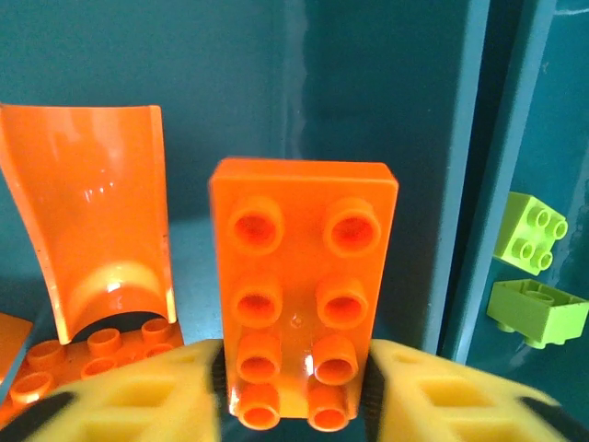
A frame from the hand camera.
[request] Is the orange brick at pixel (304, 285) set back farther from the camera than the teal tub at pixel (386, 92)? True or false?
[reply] False.
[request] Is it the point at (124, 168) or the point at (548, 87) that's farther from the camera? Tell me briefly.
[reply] The point at (548, 87) is farther.
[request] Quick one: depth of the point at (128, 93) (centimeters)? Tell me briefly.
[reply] The depth is 10.8 cm.
